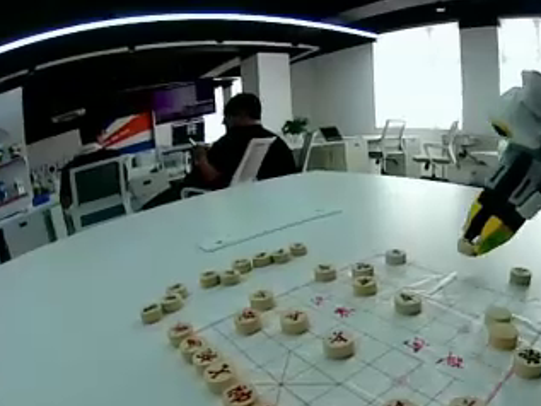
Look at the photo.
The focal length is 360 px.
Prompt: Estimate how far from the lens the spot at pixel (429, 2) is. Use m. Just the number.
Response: 3.776

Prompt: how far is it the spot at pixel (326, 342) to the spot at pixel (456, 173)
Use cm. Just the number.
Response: 449.4

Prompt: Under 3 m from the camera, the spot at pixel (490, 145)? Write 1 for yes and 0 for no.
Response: 0

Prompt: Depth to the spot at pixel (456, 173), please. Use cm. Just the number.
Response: 411.2

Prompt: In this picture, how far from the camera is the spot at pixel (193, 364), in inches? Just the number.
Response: 10.5

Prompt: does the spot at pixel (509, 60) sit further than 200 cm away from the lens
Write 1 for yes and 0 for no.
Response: 1

